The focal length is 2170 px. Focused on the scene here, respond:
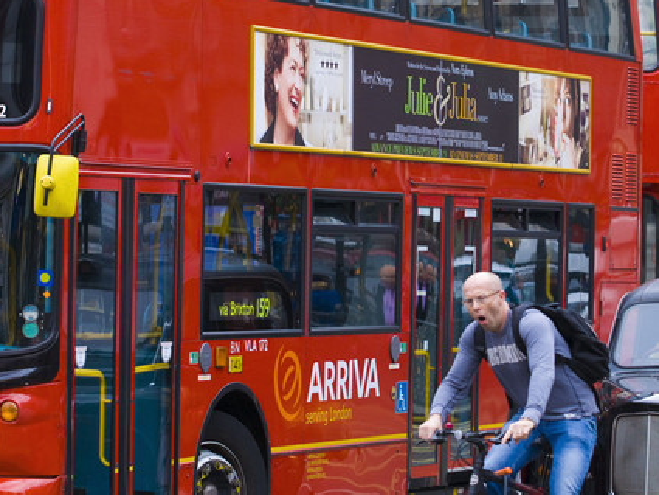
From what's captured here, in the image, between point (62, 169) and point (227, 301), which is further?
point (227, 301)

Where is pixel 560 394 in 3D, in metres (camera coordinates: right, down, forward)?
(1.11, 0.71, 10.43)

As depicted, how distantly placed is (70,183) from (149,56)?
59.6 inches

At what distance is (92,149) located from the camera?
38.6 feet

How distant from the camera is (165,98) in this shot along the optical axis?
1242 centimetres

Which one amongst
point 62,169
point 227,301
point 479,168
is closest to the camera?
point 62,169

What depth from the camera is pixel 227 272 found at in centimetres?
1306

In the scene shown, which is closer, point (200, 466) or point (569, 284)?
point (200, 466)

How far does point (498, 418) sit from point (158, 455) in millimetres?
4473

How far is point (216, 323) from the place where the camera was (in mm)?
12946

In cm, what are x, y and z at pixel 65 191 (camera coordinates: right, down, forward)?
(-134, -28, 1097)

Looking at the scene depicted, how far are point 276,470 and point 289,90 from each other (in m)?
2.37

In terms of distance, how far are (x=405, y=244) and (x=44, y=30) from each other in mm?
4140

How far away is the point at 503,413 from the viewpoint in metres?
16.3

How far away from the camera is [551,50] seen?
16453 millimetres

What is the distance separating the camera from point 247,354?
13210 mm

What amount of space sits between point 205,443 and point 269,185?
1696 millimetres

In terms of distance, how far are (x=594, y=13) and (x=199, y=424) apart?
6078mm

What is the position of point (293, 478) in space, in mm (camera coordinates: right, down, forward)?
(-224, 1451, 13655)

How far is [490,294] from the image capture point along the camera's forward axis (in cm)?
1029

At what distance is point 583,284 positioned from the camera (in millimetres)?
17098

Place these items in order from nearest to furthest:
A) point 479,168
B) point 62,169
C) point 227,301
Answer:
point 62,169 < point 227,301 < point 479,168
